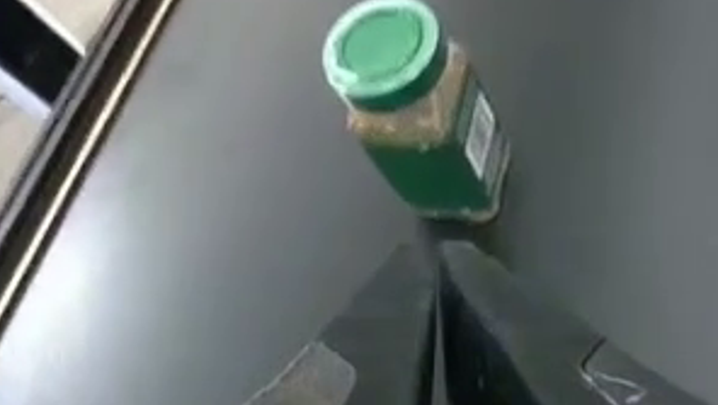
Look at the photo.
* **sensor-to-spot at pixel <277, 13> distance (centimeters):** 46.6
* **viewer distance to the spot at pixel <110, 236> (centimeters):** 43.7
* **the spot at pixel <117, 168> distance to camera (centimeters):** 46.0
* **the spot at pixel <418, 122> camera distance (centimeters):** 28.5
* **shallower of the spot at pixel <442, 66> and the spot at pixel <406, 183>:** spot at pixel <442, 66>
* **3D distance between the spot at pixel <406, 183> and the spot at pixel <117, 168> (centimeters):** 20.7
* **viewer distance to the spot at pixel <617, 323> (centimeters):** 31.2
